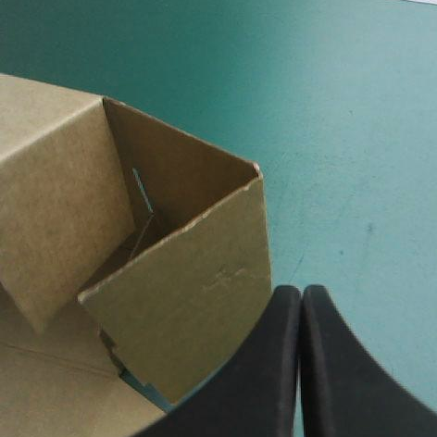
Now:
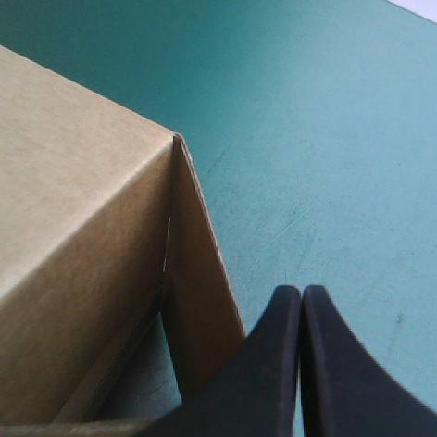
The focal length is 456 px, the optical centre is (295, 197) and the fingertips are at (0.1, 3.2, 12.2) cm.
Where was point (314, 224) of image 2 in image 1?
[286, 172]
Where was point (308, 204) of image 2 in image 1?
[278, 158]
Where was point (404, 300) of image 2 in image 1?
[371, 213]
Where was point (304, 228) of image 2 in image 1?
[278, 177]
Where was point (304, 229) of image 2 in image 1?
[278, 177]
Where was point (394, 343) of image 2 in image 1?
[368, 246]
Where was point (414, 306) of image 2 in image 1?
[381, 216]
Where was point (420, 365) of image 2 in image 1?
[394, 258]
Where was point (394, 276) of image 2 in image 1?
[361, 197]
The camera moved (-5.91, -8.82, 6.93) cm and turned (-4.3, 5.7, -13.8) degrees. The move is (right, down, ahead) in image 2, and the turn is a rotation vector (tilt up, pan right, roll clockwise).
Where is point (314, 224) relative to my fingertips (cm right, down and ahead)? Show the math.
Match in image 1: (286, 172)
Lens distortion: small
With the camera's turn undone = (286, 172) rotated by (4.3, -5.7, 13.8) degrees = (251, 131)
Shift in y = 131 - 224 = -93 px
Pixels from centre = 131 - 197 = -66 px
Depth = (focal length * move down - pixels from centre * move ahead) / shift = (456 * (-8.82) - (-66) * 6.93) / (-93) = (-4021.92 - (-457.38)) / (-93) = -3564.54 / (-93) = 38.3 cm
Right of the camera = (x - centre x) * depth / focal length = (314 - 295) * 38.3 / 456 = 1.6 cm
Down from the camera = (y - centre y) * depth / focal length = (224 - 197) * 38.3 / 456 = 2.3 cm
Offset = (right, down, depth) - fingertips = (1.6, 2.3, 38.3) - (0.1, 3.2, 12.2) = (1.5, -0.9, 26.1) cm
Would the fingertips close on that exact spot? no
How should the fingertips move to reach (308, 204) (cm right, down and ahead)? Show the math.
Match in image 1: (278, 158)
Lens distortion: small
With the camera's turn undone = (278, 158) rotated by (4.3, -5.7, 13.8) degrees = (246, 115)
Shift in y = 115 - 204 = -89 px
Pixels from centre = 115 - 197 = -82 px
Depth = (focal length * move down - pixels from centre * move ahead) / shift = (456 * (-8.82) - (-82) * 6.93) / (-89) = (-4021.92 - (-568.26)) / (-89) = -3453.66 / (-89) = 38.8 cm
Right of the camera = (x - centre x) * depth / focal length = (308 - 295) * 38.8 / 456 = 1.1 cm
Down from the camera = (y - centre y) * depth / focal length = (204 - 197) * 38.8 / 456 = 0.6 cm
Offset = (right, down, depth) - fingertips = (1.1, 0.6, 38.8) - (0.1, 3.2, 12.2) = (1.0, -2.6, 26.6) cm
Would the fingertips close on that exact spot? no
